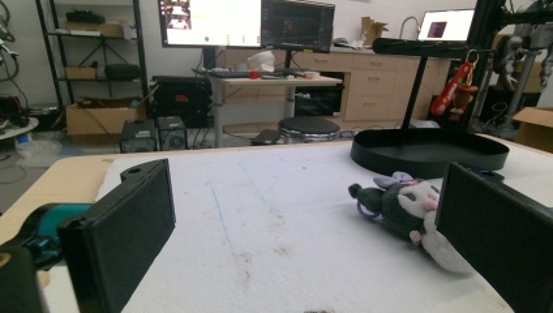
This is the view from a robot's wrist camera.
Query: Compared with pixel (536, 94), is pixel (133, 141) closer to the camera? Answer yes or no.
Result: Yes.
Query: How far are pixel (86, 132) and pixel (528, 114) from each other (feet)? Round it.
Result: 10 feet.
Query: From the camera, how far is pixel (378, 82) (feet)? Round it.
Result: 10 feet.
